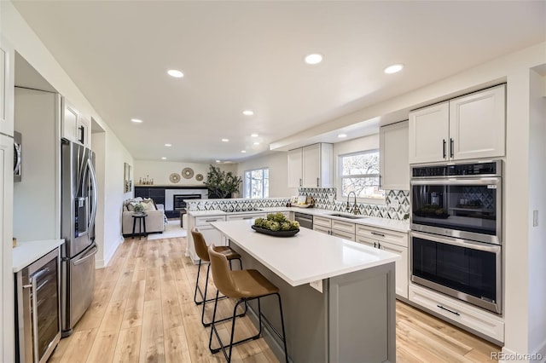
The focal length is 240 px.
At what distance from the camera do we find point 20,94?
1.96 m

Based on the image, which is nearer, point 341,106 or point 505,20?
point 505,20

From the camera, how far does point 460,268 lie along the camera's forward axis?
2.22m

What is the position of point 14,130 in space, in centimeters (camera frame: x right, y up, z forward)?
(-209, 41, 193)

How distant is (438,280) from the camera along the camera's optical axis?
240 cm

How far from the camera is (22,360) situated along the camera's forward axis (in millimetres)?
1489

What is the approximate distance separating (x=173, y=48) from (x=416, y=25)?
5.56 feet

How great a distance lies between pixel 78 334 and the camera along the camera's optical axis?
7.19ft

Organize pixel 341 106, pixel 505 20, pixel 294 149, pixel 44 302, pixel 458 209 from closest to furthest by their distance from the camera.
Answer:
pixel 505 20, pixel 44 302, pixel 458 209, pixel 341 106, pixel 294 149

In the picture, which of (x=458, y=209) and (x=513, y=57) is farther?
(x=458, y=209)

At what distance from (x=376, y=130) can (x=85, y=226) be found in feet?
12.9

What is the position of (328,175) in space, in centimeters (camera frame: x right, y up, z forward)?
(110, 11, 471)

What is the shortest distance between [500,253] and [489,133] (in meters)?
1.00

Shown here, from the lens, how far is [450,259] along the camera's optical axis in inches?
90.2

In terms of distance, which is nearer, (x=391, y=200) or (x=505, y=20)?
(x=505, y=20)

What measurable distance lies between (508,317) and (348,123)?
258 cm

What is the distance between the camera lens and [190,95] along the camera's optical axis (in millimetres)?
2738

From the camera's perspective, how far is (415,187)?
261cm

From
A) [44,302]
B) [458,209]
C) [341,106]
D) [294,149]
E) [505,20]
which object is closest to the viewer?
[505,20]

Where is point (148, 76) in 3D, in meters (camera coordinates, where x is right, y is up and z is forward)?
(-1.19, 1.01, 2.28)

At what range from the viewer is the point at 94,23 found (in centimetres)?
153

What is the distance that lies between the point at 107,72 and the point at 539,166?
3750 millimetres

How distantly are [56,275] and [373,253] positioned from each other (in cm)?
251
